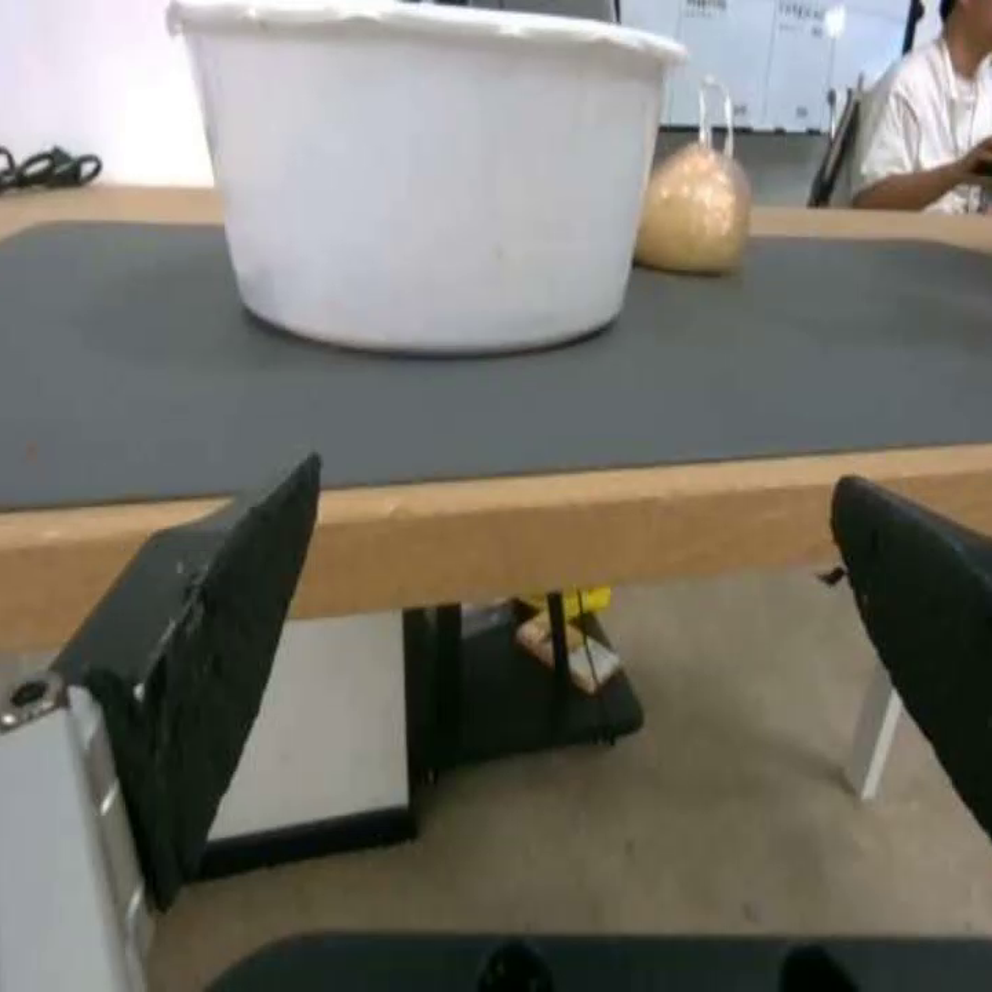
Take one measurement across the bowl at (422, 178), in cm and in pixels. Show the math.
Actual size ~ 18.5 cm
Endpoints: (211, 159), (643, 199)
Size in pixels = sqrt((643 - 211)**2 + (199 - 159)**2) = 434 px
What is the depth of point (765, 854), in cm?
110.4
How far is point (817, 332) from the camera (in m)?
0.35
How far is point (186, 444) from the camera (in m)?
0.21
